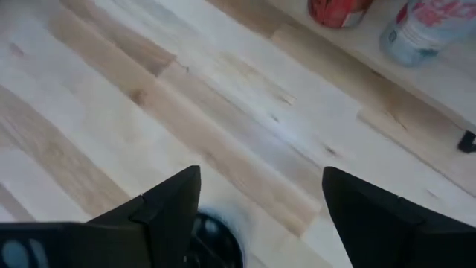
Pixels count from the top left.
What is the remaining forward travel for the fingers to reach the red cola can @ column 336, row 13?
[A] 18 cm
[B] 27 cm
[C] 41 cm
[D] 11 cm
[A] 18 cm
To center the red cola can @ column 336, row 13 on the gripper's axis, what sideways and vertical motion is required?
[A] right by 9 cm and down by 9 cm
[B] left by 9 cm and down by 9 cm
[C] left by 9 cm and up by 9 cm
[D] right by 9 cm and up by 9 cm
[D] right by 9 cm and up by 9 cm
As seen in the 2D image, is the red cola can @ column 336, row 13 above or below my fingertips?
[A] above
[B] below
[A] above
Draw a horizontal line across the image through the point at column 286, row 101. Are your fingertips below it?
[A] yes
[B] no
[A] yes
